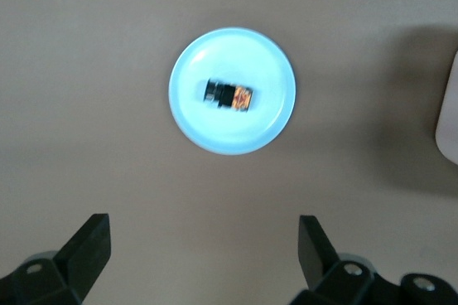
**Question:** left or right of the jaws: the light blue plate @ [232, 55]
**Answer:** right

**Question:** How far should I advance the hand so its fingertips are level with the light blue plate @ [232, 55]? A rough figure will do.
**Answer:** 0.32 m

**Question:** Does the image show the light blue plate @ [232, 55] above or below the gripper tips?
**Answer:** above

